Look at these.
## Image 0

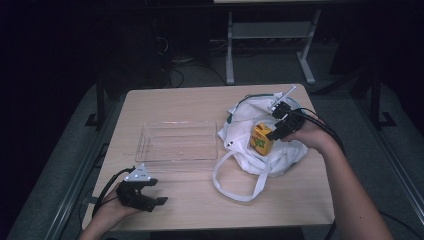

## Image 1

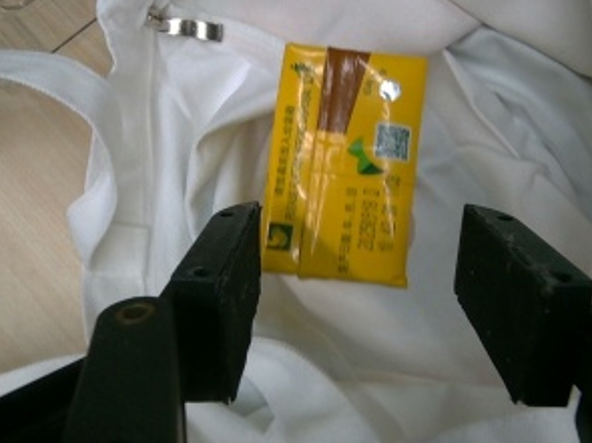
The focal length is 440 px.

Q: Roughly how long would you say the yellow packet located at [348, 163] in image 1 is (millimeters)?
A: It's 61 millimeters long.
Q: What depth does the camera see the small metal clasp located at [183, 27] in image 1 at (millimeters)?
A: Estimated at 210 millimeters.
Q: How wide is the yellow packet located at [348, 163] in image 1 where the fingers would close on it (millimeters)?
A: Probably around 38 millimeters.
